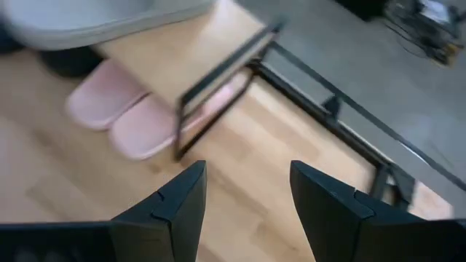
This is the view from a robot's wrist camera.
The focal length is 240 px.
Q: Would you say the pink slide located at x=109, y=92 is left or right of the gripper?
A) left
B) right
A: A)
Q: How far does the TCP still need to travel forward to reach the level of the pink slide located at x=109, y=92?
A) 51.7 inches
B) 10.8 inches
C) 23.7 inches
A: B)
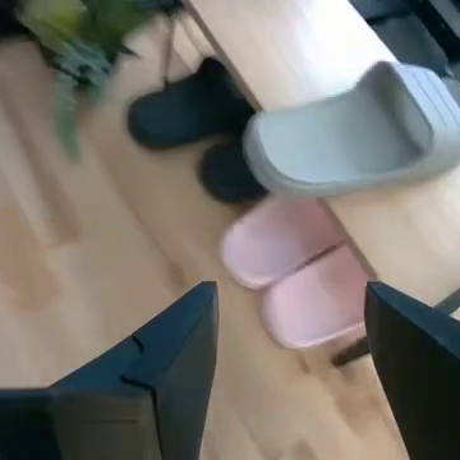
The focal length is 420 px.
Q: Would you say the black slide located at x=197, y=109 is left or right of the gripper?
A) right
B) left
A: B)
Q: How far does the TCP still need to travel forward to reach the level of the pink slide located at x=285, y=231?
A) 3.5 inches
B) 7.0 inches
C) 1.8 inches
D) 13.8 inches
A: D)
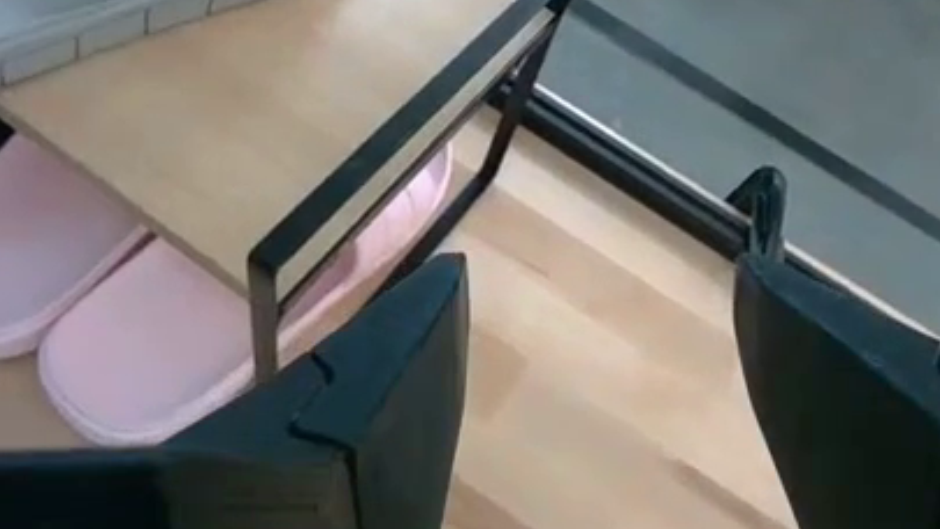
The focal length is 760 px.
Q: Would you say the pink slide located at x=29, y=237 is left or right of the gripper?
A) left
B) right
A: A)
Q: How far does the TCP still need to travel forward to reach the level of the pink slide located at x=29, y=237?
A) 28.8 inches
B) 16.0 inches
C) 8.9 inches
A: C)
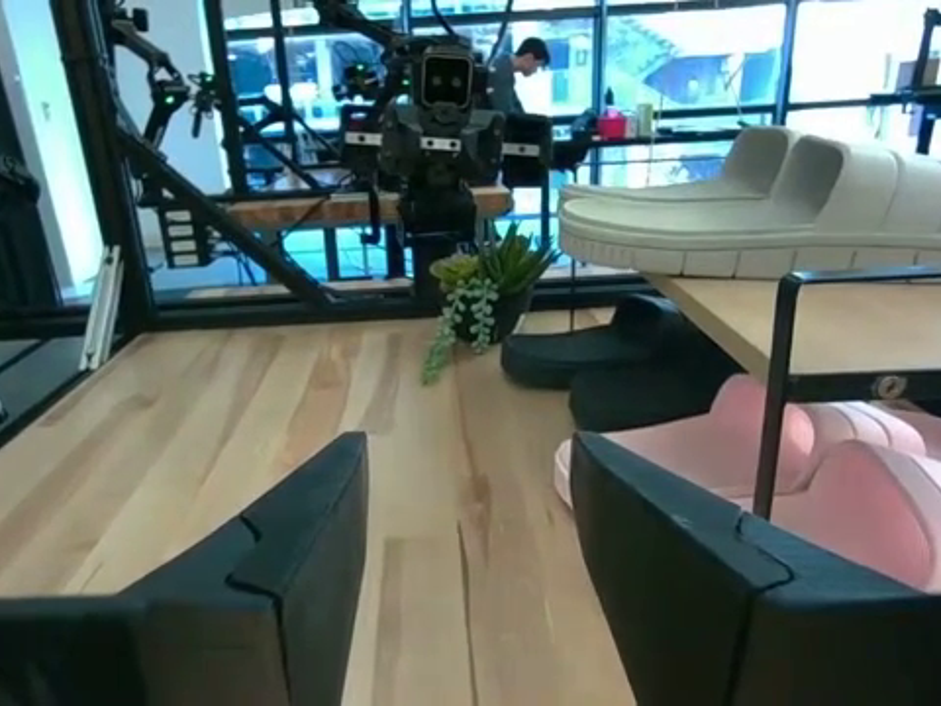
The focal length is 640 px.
Q: Would you say the pink slide located at x=704, y=448 is left or right of the gripper?
A) right
B) left
A: A)
Q: How far does the TCP still need to travel forward to reach the level of the pink slide located at x=704, y=448?
A) 15.5 inches
B) 32.6 inches
C) 10.6 inches
D) 22.5 inches
A: C)
